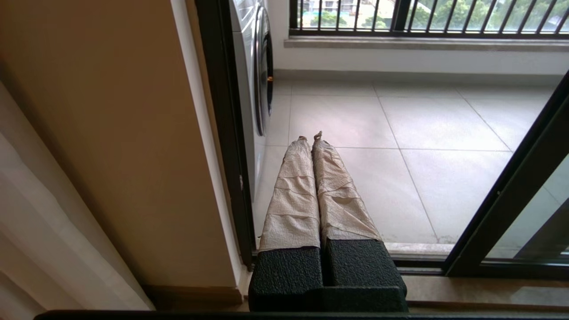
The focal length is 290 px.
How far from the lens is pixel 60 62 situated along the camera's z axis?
462mm

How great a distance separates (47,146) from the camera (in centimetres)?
58.7

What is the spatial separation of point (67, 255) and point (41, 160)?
0.702 ft

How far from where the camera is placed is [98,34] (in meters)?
0.426

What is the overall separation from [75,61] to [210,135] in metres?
0.254

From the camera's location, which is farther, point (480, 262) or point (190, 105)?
point (480, 262)

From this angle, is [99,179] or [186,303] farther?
[186,303]

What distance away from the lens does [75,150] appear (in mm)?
587

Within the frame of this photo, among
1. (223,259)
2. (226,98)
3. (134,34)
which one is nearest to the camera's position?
(134,34)

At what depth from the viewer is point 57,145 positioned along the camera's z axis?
0.581 metres

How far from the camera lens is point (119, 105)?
50.4cm

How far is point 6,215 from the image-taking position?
1.633ft

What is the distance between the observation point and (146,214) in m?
0.700

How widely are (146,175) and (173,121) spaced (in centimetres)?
17.0

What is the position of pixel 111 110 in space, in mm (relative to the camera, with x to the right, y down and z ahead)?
(-313, -93, 514)

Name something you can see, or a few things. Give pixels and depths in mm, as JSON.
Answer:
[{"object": "doorway wall", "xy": [111, 133], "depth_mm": 547}]

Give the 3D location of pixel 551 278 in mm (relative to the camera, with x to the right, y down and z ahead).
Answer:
(879, 382, 950)

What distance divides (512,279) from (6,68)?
143.5 cm
